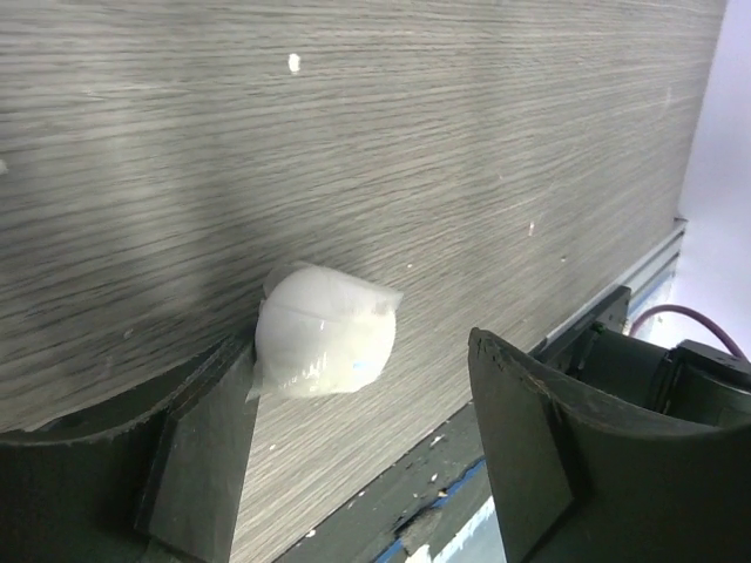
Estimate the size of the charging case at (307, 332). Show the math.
True size ≈ 4.3 cm
Endpoints: (257, 324), (392, 347)
Size in pixels = √((392 - 257)² + (347 - 324)²) = 137 px
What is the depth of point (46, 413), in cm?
11.5
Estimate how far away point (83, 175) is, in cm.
10.7
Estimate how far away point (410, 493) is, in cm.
25.8
